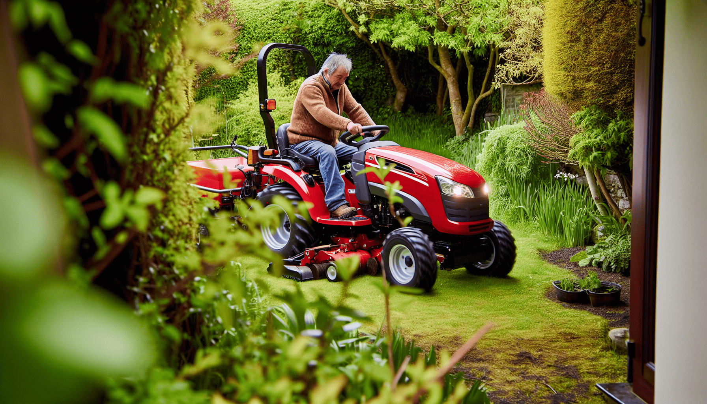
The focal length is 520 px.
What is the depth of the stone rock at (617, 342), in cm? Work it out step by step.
Edge pixels: (622, 327), (622, 353)
Physical size ≈ 13.9 cm
Size in pixels = 353 - 327 = 26 px
Depth = focal length · physical size / size in pixels = 520 · 13.9 / 26 = 278.0 cm
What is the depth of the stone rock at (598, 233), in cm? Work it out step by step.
Edge pixels: (597, 223), (597, 241)
Physical size ≈ 17.3 cm
Size in pixels = 241 - 223 = 18 px
Depth = focal length · physical size / size in pixels = 520 · 17.3 / 18 = 499.8 cm
